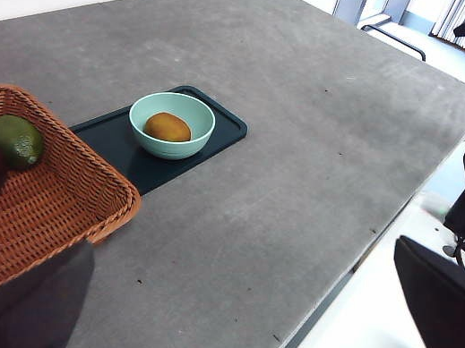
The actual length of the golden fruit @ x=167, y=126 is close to 0.07 m.
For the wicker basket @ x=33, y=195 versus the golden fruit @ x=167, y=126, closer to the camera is the wicker basket.
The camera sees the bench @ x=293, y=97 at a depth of 0.79 m.
